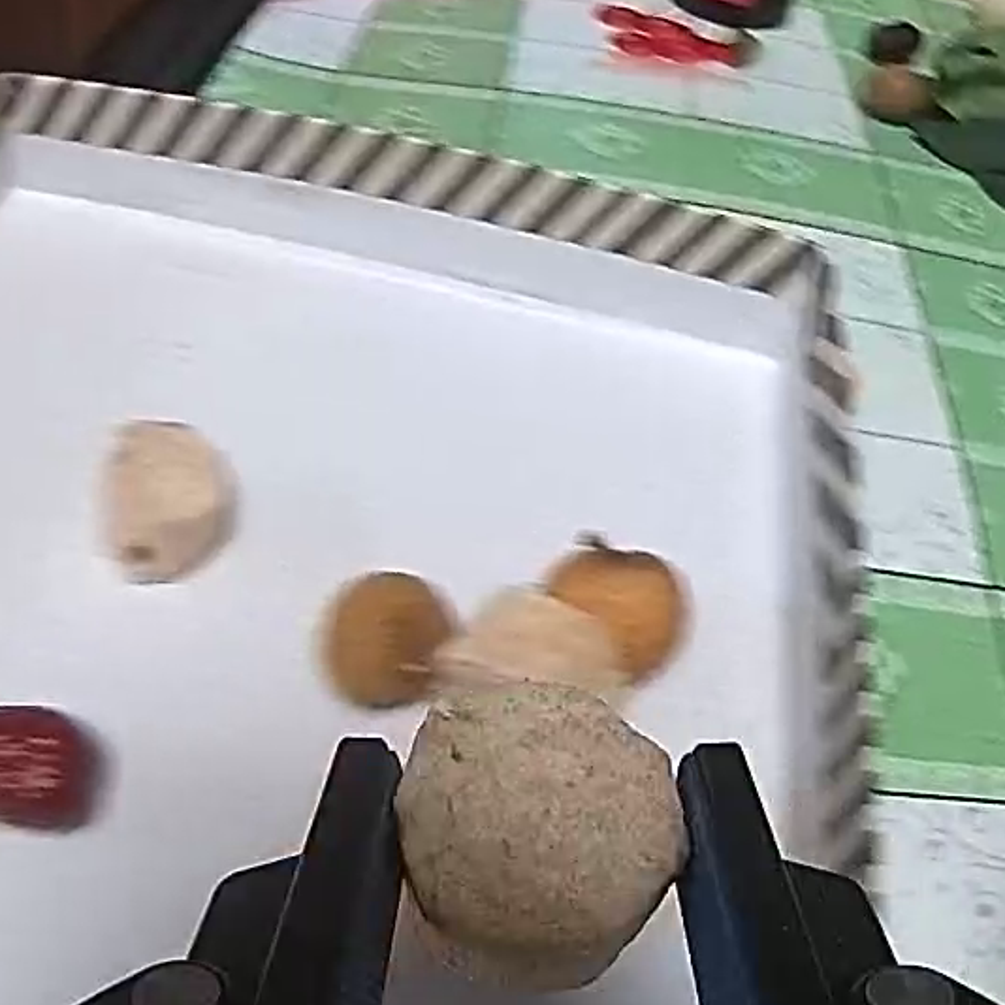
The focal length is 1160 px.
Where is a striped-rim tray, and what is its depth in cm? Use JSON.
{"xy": [362, 153], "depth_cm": 28.0}
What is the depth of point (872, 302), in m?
0.33
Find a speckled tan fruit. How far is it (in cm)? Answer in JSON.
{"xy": [541, 840], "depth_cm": 10.7}
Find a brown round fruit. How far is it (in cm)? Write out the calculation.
Location: (384, 633)
Opposite edges: (354, 708), (409, 574)
Size in the image = sqrt((409 - 354)^2 + (708 - 574)^2) = 145 px
Real size ≈ 2.6 cm
Depth = focal length * real size / size in the image = 1160 * 2.6 / 145 = 20.8 cm
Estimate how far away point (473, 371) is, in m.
0.28
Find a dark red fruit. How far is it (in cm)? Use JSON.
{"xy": [17, 765], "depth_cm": 17.2}
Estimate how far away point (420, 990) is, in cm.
17.5
